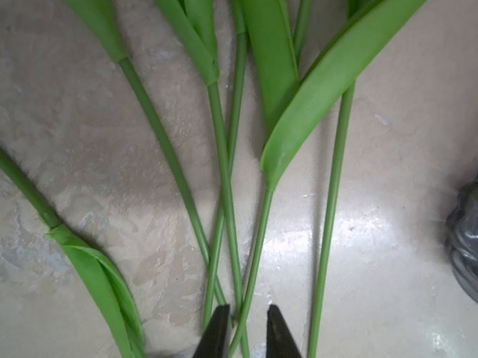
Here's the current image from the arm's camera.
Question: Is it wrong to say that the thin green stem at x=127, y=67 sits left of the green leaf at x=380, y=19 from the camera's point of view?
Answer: no

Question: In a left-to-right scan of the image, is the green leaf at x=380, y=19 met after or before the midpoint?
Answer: after

